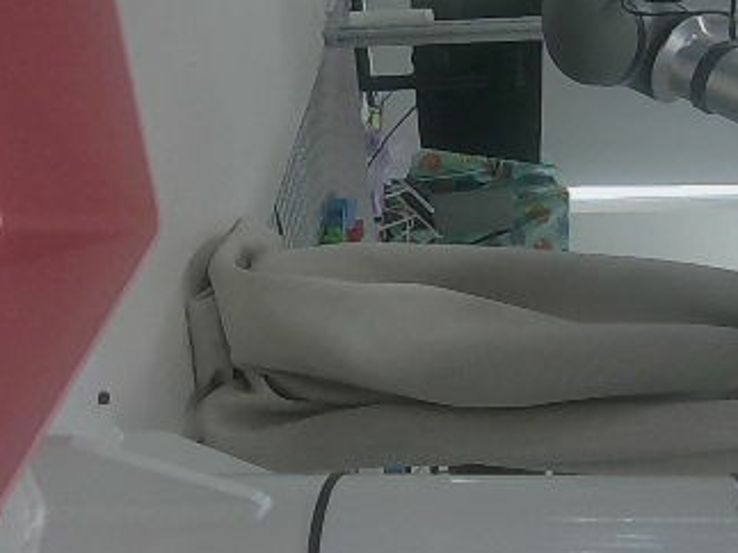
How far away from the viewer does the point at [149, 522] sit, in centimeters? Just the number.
67.8
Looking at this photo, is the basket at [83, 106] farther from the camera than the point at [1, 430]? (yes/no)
Yes
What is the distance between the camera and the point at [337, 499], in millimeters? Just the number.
676
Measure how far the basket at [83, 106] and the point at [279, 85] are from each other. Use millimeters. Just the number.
852
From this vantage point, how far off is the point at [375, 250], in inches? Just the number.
43.1
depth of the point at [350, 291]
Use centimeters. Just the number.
100.8
